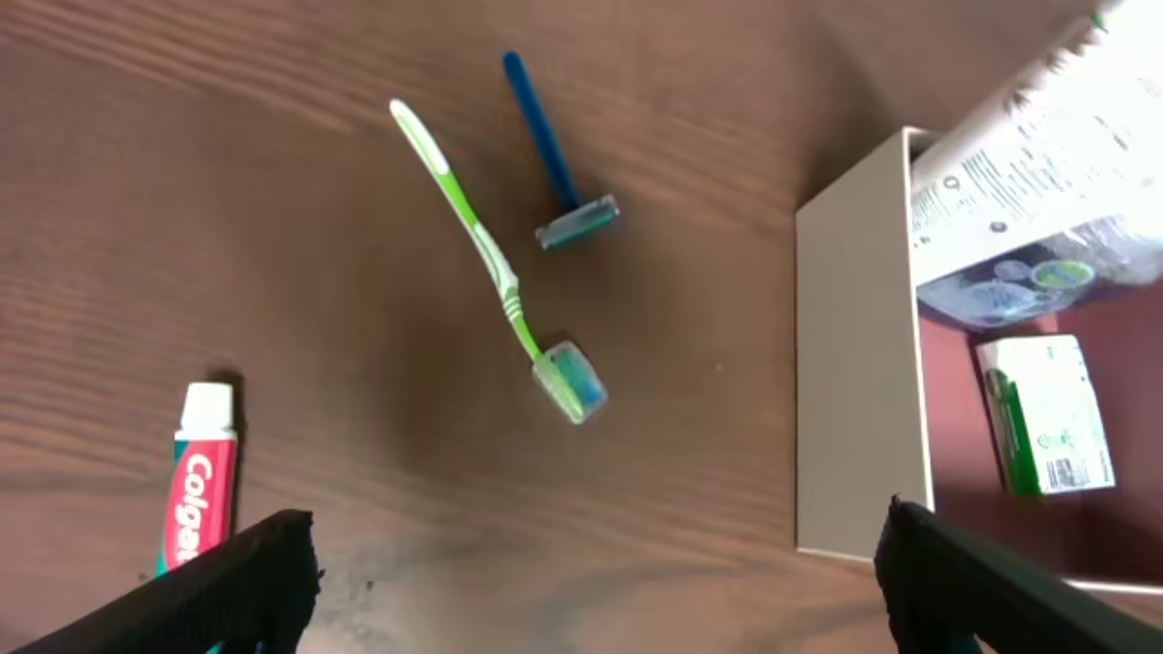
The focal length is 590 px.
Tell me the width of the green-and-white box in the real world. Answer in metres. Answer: 0.059 m
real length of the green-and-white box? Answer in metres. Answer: 0.086 m
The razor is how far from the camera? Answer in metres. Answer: 0.318 m
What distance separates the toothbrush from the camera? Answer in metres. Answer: 0.291 m
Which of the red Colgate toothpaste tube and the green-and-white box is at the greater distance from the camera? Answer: the green-and-white box
